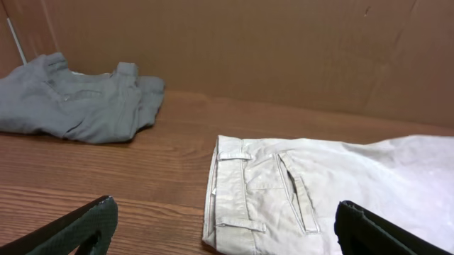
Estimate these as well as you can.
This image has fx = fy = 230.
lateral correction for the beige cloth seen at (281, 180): right
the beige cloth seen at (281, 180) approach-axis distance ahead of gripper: 18.3 cm
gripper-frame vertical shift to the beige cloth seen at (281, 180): down 13.3 cm
